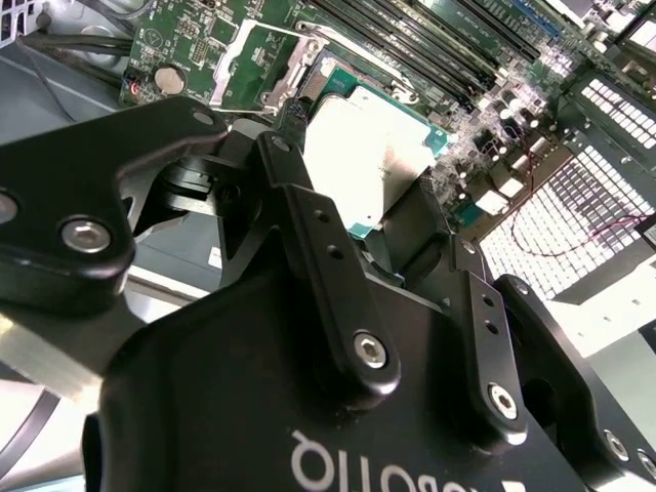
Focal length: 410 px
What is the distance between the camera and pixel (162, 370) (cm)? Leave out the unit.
5.9
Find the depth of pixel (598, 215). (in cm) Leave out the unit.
26.5
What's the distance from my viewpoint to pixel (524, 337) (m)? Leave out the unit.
0.116
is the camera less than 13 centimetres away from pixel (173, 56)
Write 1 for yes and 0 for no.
0
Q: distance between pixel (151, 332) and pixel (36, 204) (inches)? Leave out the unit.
1.1
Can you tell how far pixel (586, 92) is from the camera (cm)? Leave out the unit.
28.6
